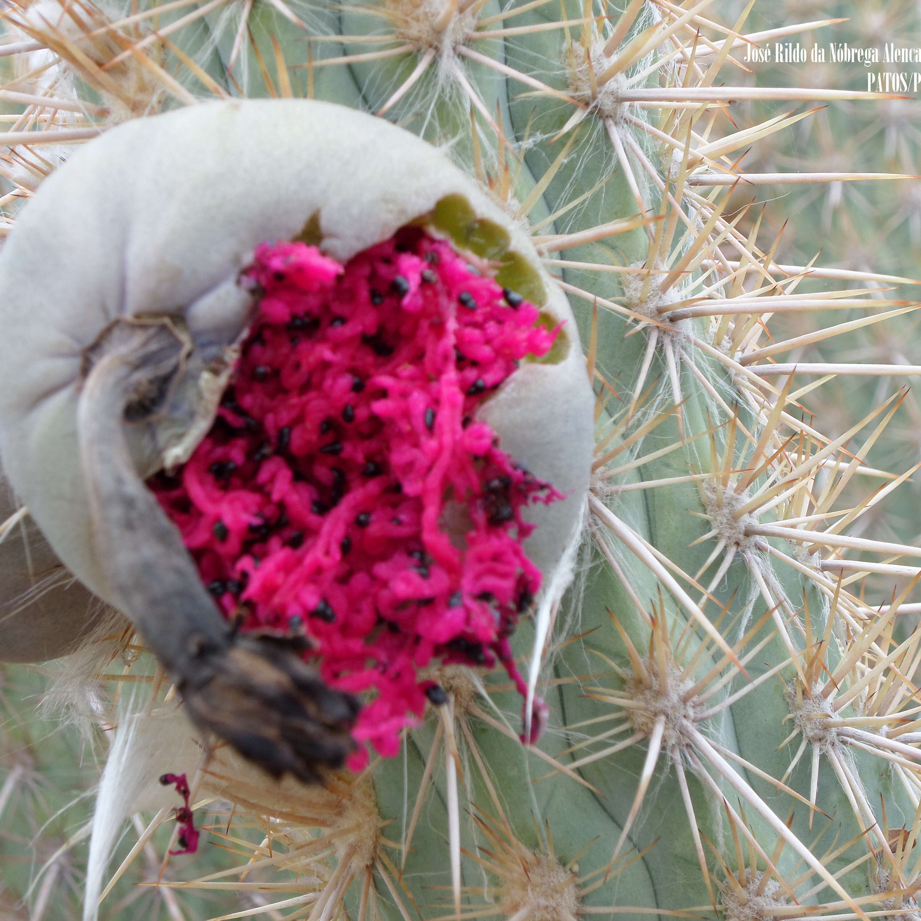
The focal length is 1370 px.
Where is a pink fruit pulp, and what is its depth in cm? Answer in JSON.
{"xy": [367, 471], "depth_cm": 11.4}
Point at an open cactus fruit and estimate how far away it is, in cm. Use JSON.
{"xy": [289, 414], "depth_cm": 11.3}
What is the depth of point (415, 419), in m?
0.110
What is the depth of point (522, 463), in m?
0.116
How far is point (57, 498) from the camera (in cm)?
10.9
